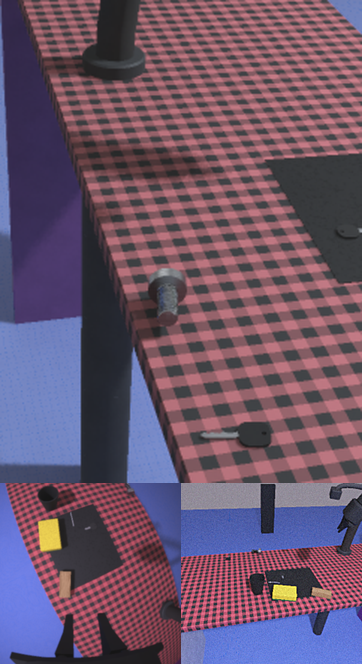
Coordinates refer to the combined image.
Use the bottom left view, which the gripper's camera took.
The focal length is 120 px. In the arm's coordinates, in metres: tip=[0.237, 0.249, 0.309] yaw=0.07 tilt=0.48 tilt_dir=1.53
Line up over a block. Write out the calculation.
Block: at (65, 584)
Going straight down, the gripper lands at: (72, 583)
Gap right in the image ≈ -0.023 m
Gap up in the image ≈ 0.001 m
Image right, in the arm's axes = (cos(yaw), sin(yaw)) = (cos(0.07), sin(0.07)) = (0.998, 0.070)
Image up, in the arm's axes = (-sin(yaw), cos(yaw)) = (-0.070, 0.998)
Move = gap right * image right + gap up * image up = -0.023 * (0.998, 0.070) + 0.001 * (-0.070, 0.998) = (-0.023, -0.001) m
Goal = tip + move = (0.237, 0.249) + (-0.023, -0.001) = (0.214, 0.248) m
Distance to move = sqrt((-0.023)^2 + (-0.001)^2) = 0.023 m
Lined up already (within 0.02 m)? 0.023 >= 0.02, so no
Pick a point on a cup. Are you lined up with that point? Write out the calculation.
Cup: at (48, 496)
Going straight down, the gripper lands at: (72, 583)
Gap right in the image ≈ -0.080 m
Gap up in the image ≈ 0.306 m
Image right, in the arm's axes = (cos(yaw), sin(yaw)) = (cos(0.07), sin(0.07)) = (0.998, 0.070)
Image up, in the arm's axes = (-sin(yaw), cos(yaw)) = (-0.070, 0.998)
Move = gap right * image right + gap up * image up = -0.080 * (0.998, 0.070) + 0.306 * (-0.070, 0.998) = (-0.101, 0.300) m
Goal = tip + move = (0.237, 0.249) + (-0.101, 0.300) = (0.136, 0.549) m
Distance to move = sqrt((-0.101)^2 + 0.300^2) = 0.317 m
Lined up (within 0.02 m)? 0.317 >= 0.02, so no
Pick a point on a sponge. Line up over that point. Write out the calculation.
Sponge: at (49, 535)
Going straight down, the gripper lands at: (72, 583)
Gap right in the image ≈ -0.069 m
Gap up in the image ≈ 0.154 m
Image right, in the arm's axes = (cos(yaw), sin(yaw)) = (cos(0.07), sin(0.07)) = (0.998, 0.070)
Image up, in the arm's axes = (-sin(yaw), cos(yaw)) = (-0.070, 0.998)
Move = gap right * image right + gap up * image up = -0.069 * (0.998, 0.070) + 0.154 * (-0.070, 0.998) = (-0.080, 0.149) m
Goal = tip + move = (0.237, 0.249) + (-0.080, 0.149) = (0.157, 0.398) m
Distance to move = sqrt((-0.080)^2 + 0.149^2) = 0.169 m
Lined up already (within 0.02 m)? 0.169 >= 0.02, so no
